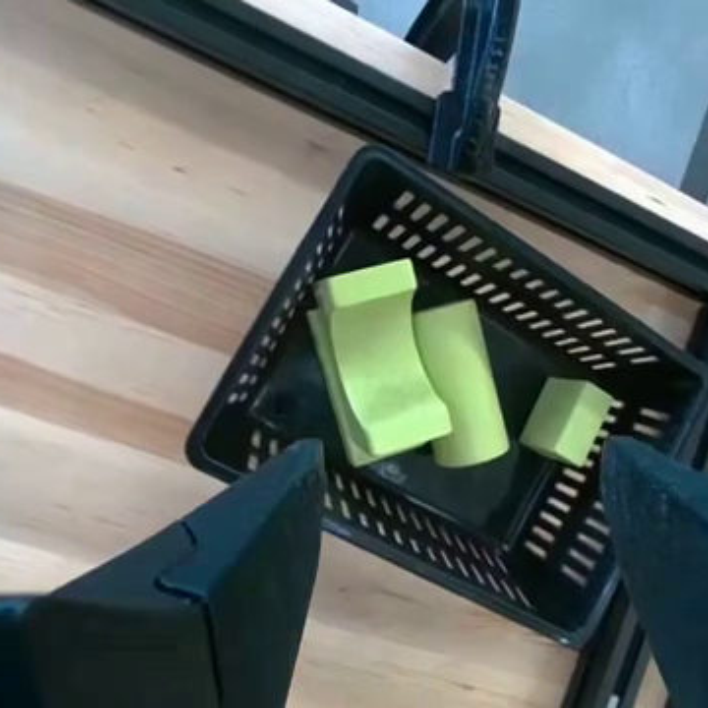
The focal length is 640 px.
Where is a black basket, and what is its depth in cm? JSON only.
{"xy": [490, 528], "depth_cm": 27.1}
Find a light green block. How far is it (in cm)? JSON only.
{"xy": [569, 412], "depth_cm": 25.3}
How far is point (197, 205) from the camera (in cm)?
23.8
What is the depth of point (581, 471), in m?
0.264
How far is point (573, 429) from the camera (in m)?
0.251
